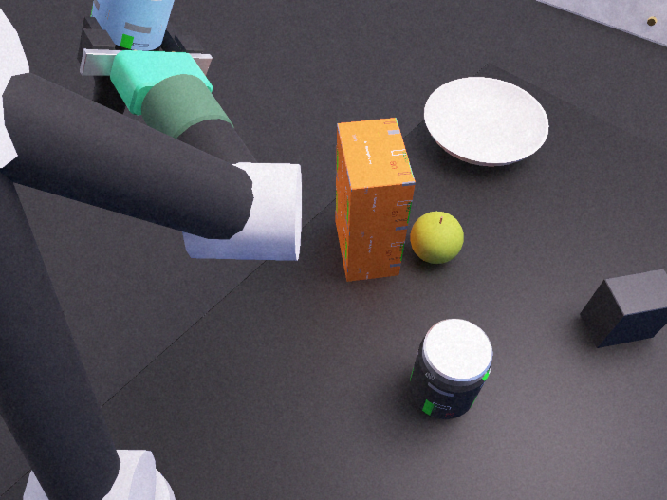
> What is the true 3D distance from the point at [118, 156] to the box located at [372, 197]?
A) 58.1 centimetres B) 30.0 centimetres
B)
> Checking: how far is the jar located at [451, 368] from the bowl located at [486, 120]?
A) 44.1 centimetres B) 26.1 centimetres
A)
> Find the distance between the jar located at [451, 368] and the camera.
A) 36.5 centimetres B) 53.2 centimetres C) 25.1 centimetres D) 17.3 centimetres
B)
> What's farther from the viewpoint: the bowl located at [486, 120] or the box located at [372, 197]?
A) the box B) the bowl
B)
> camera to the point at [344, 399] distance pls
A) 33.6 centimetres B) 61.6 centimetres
B)
